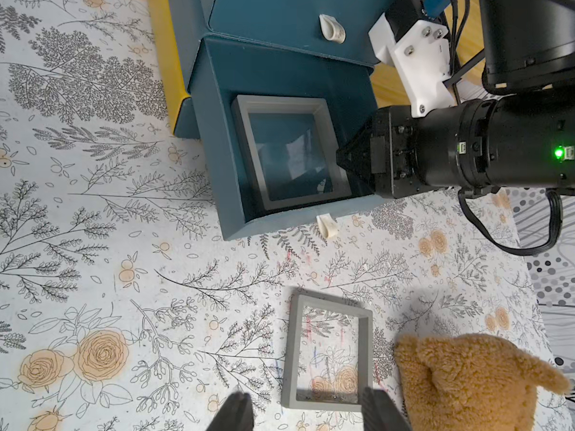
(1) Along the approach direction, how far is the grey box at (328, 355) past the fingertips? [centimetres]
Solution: 21.3 cm.
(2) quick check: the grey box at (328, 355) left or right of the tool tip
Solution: Right.
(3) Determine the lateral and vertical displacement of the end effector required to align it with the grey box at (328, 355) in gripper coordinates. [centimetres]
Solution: Right: 3.1 cm / down: 21.9 cm.
